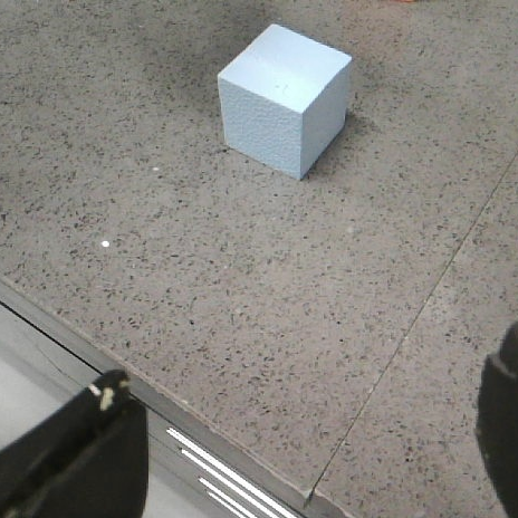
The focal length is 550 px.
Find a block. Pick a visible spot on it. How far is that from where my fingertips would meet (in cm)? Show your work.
Where the fingertips would meet: pixel (311, 405), depth ≈ 11.7 cm
Block: pixel (284, 89), depth ≈ 32.0 cm
Ahead = object depth - fingertip depth = 32.0 - 11.7 = 20.3 cm
Right of the fingertips ≈ -1.0 cm
Down from the fingertips ≈ -12.8 cm
Distance = sqrt(ahead^2 + right^2 + down^2) = sqrt(20.3^2 + (-1.0)^2 + (-12.8)^2) = 24.0 cm
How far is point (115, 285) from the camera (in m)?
0.315
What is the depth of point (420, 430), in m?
0.276
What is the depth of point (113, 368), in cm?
30.8
